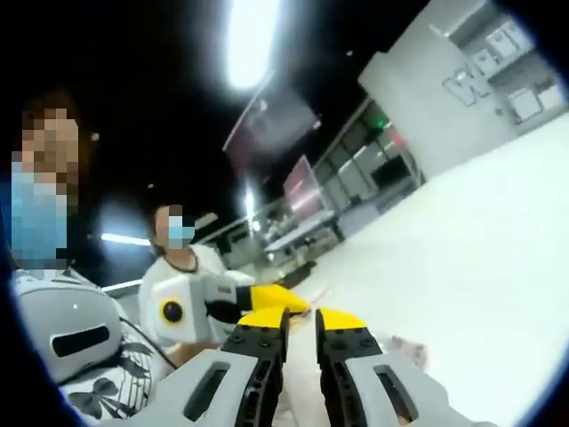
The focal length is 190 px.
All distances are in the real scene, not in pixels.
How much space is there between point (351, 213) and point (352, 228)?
24.7 centimetres

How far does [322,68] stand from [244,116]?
2.277 meters

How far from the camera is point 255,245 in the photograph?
14.872ft

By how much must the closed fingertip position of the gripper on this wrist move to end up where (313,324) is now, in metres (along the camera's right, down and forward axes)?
(0.014, 0.101, 0.130)

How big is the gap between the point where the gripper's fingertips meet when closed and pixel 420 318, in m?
0.123

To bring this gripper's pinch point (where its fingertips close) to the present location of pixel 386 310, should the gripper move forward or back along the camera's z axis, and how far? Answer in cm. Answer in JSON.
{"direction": "forward", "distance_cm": 6.7}

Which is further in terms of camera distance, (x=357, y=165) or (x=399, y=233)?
(x=357, y=165)

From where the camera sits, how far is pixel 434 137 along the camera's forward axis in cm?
191.1

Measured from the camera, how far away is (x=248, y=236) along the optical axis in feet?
14.889

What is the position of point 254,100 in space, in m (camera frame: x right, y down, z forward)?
(-0.196, -0.567, 0.734)

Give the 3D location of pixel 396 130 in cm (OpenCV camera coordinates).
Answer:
(153.1, -139.3, 234.9)

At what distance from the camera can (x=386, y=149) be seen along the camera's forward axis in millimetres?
3211

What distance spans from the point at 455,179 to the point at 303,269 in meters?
0.744

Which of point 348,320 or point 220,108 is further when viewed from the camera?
point 220,108

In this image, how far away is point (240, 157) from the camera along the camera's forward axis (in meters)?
0.953

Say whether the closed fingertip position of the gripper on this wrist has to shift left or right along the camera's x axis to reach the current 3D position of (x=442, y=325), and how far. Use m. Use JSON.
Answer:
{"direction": "right", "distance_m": 0.120}

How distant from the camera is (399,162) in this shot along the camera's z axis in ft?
8.806

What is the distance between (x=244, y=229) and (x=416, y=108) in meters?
4.360

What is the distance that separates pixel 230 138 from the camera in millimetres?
951

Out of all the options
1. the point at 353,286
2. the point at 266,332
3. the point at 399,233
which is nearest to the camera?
the point at 266,332

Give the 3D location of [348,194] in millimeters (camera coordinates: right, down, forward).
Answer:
(1310, -680, 4581)

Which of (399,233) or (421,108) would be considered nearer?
(399,233)

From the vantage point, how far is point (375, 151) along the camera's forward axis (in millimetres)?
3454

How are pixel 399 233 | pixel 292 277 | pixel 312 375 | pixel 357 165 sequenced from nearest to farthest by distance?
1. pixel 312 375
2. pixel 399 233
3. pixel 292 277
4. pixel 357 165

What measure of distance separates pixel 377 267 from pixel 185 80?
92.30 inches

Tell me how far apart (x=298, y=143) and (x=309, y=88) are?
2564 mm

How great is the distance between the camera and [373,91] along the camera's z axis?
2.305 meters
